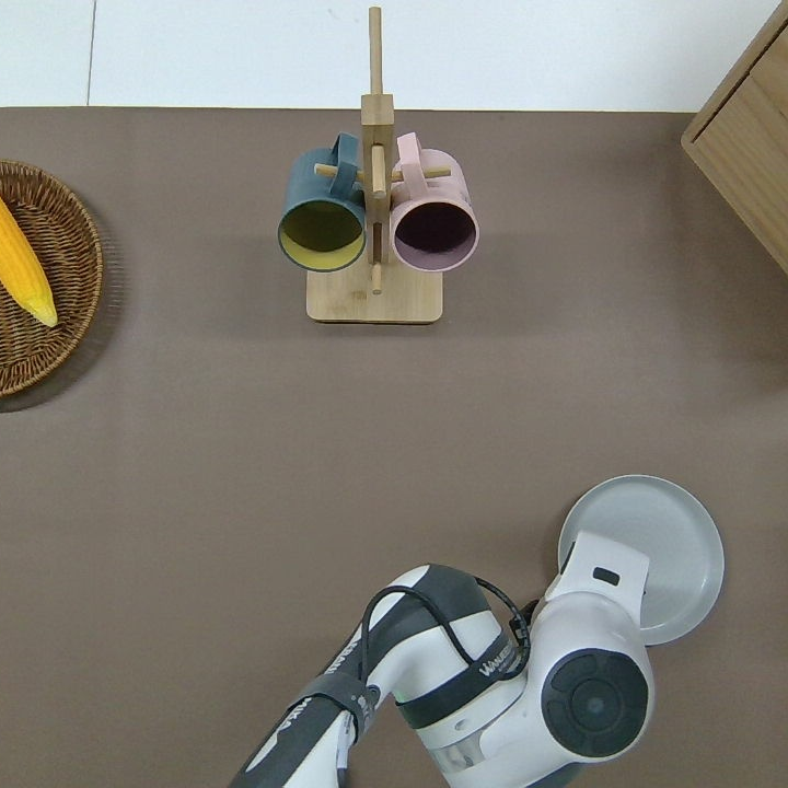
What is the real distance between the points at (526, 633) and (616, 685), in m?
0.267
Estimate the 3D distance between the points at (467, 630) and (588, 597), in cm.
12.1
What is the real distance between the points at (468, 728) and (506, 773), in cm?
3.7
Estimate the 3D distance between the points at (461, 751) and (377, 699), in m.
0.086
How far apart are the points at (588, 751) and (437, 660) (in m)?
0.114
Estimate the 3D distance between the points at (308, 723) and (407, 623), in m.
0.103
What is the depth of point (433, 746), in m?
0.547
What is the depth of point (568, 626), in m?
0.531
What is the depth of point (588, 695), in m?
0.489
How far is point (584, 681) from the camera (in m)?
0.490
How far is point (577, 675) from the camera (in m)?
0.491
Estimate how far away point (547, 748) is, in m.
0.498
